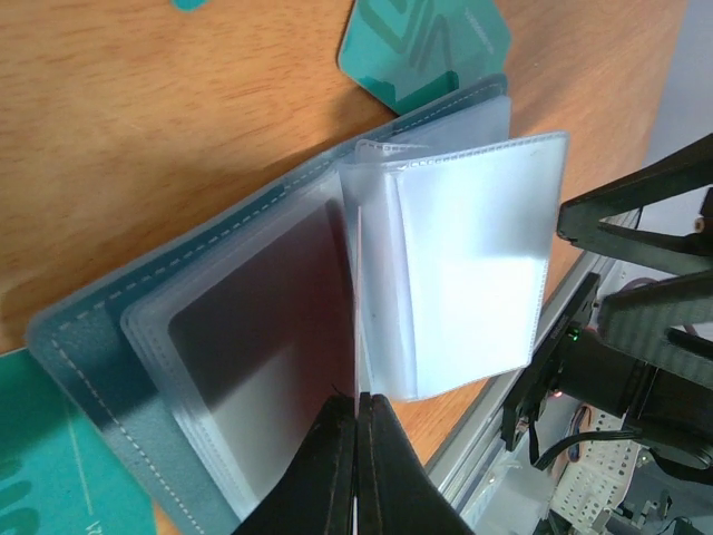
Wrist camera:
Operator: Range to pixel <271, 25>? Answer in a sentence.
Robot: I'd say 9.3 centimetres.
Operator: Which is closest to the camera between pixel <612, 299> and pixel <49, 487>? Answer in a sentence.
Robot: That would be pixel <49, 487>.
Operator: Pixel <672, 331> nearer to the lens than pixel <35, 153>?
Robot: No.
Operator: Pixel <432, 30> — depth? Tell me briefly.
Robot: 13.3 centimetres or so.
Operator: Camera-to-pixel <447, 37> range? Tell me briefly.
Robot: Depth: 14.0 centimetres.
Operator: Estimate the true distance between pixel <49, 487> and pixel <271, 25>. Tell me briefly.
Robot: approx 10.5 centimetres
